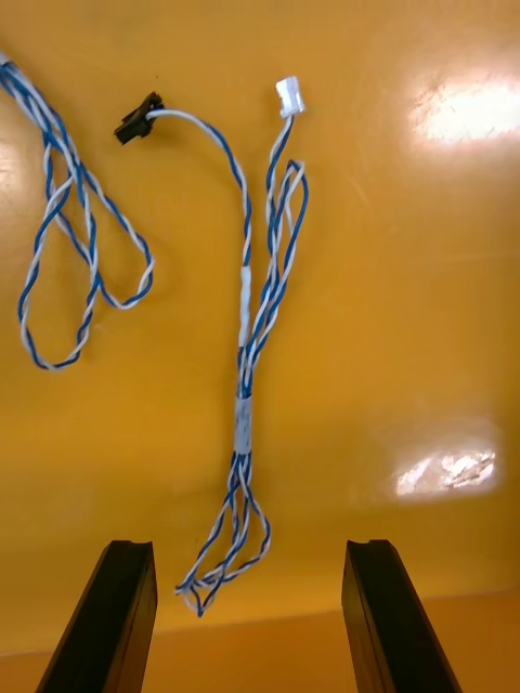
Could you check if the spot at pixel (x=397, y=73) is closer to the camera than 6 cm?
no

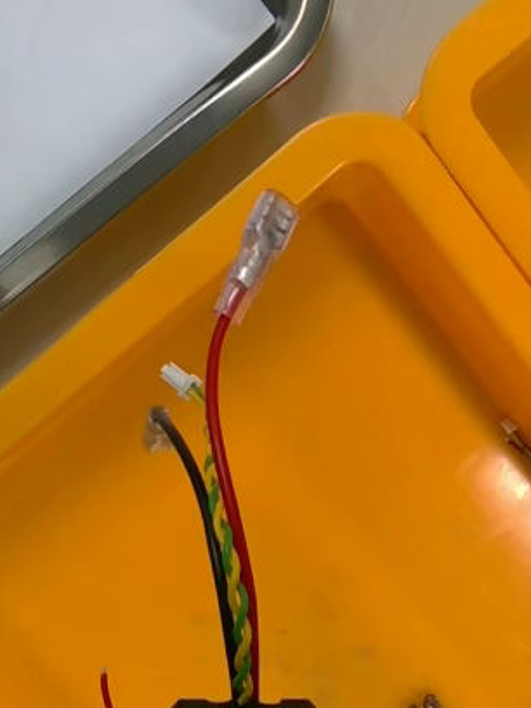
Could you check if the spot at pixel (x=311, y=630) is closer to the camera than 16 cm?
no

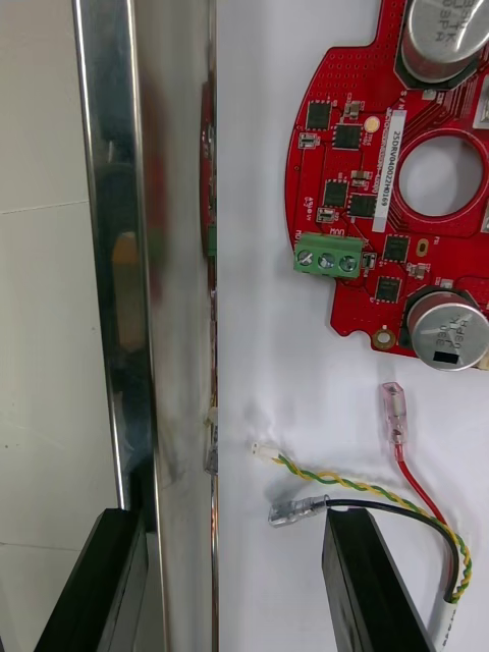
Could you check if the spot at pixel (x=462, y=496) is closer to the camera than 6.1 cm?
no

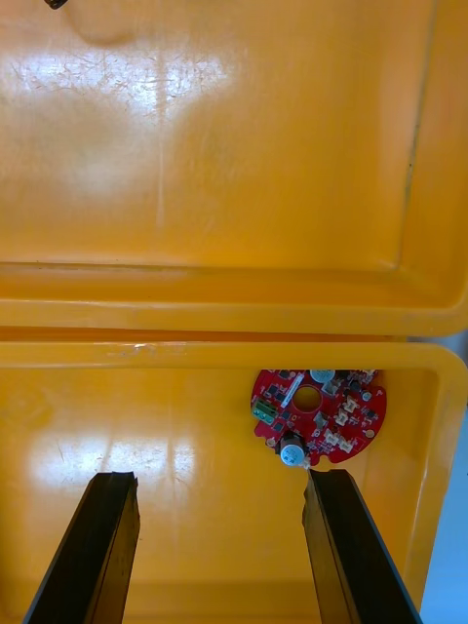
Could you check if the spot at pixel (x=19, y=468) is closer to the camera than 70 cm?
yes

